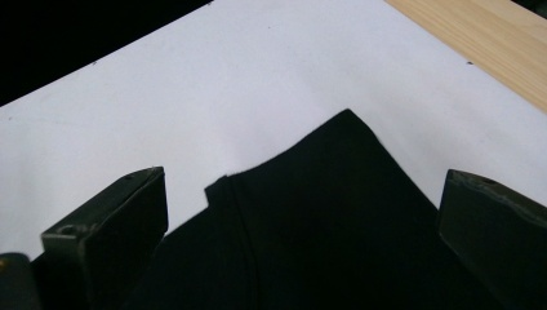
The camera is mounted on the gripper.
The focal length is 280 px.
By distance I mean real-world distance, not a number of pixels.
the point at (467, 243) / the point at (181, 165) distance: 16.8cm
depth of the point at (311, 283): 14.7cm
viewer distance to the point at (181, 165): 19.7cm
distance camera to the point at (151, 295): 15.7cm
